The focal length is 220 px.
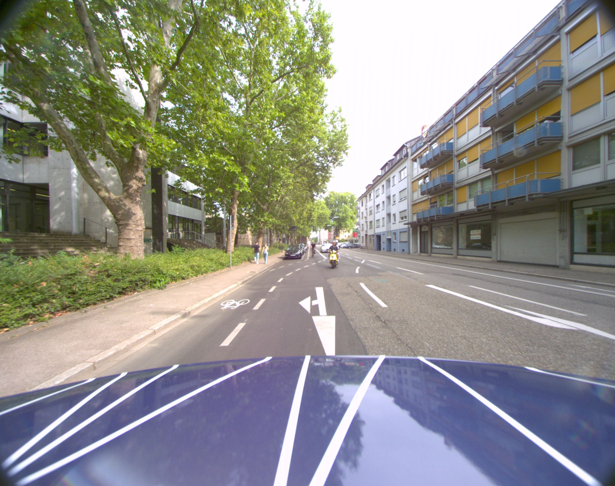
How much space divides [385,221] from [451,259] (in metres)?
18.2

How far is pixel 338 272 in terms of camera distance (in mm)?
12345

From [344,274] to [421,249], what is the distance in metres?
17.3

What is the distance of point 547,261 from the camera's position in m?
11.6

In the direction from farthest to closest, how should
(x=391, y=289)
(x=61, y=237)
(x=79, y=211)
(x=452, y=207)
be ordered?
(x=452, y=207) → (x=79, y=211) → (x=61, y=237) → (x=391, y=289)

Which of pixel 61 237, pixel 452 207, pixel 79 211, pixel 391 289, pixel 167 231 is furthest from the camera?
pixel 167 231

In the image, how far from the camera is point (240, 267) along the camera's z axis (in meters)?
15.1

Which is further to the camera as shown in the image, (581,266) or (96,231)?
(96,231)

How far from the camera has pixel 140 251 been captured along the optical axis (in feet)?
23.5

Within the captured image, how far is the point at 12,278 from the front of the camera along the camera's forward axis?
14.8ft

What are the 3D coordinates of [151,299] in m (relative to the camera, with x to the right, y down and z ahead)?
(-4.58, 1.65, 6.44)

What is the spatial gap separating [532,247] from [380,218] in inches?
1060

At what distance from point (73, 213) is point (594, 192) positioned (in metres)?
26.1

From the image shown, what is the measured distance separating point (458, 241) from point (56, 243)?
26753 millimetres

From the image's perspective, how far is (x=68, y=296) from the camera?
456 centimetres

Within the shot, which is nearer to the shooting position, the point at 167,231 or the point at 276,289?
the point at 276,289

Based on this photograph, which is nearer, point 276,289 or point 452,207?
point 276,289

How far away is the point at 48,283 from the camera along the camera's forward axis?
4584 mm

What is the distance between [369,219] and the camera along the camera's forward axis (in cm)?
4619

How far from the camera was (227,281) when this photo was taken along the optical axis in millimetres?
10021

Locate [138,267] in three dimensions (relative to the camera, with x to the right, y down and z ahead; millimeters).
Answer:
(-4793, 700, 6247)

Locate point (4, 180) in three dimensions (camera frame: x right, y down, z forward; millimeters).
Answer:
(-17588, -3586, 12892)

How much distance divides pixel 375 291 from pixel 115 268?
7491 millimetres
